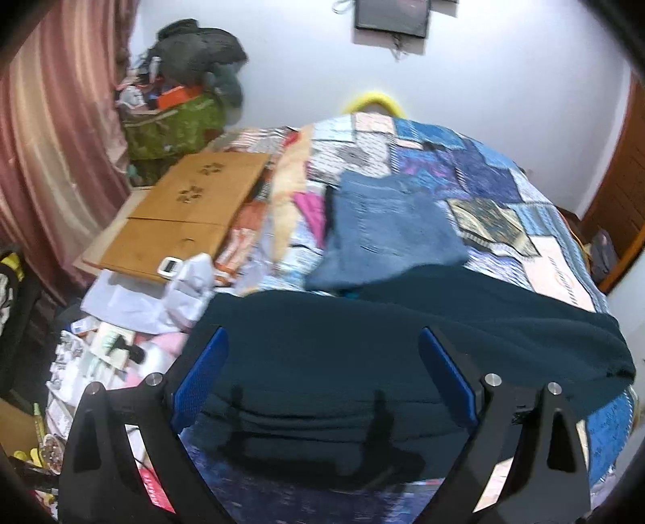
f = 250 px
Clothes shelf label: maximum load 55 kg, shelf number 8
**Question:** Quick check: how far is the patchwork bed cover at 484,190 from the wooden board at 190,214? A rough figure will do. Spell it out.
**Answer:** Seventy-seven centimetres.

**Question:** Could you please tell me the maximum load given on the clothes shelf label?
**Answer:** The maximum load on the label is 55 kg.

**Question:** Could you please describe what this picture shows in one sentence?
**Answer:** A dark garment and a folded denim item lie on a patchwork-covered bed in a cluttered room, with two black gripper fingers with blue pads in the foreground.

**Question:** Please verify whether the lens is less than 30 centimetres from the wooden board at 190,214. (Y/N)
**Answer:** N.

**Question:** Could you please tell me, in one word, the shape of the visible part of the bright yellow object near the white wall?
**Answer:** Arch

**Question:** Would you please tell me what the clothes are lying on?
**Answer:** A bed with a patchwork cover

**Question:** I'd like the distance from the camera to the patchwork bed cover at 484,190. A rough figure will do. Spell it out.
**Answer:** Fifty-seven centimetres.

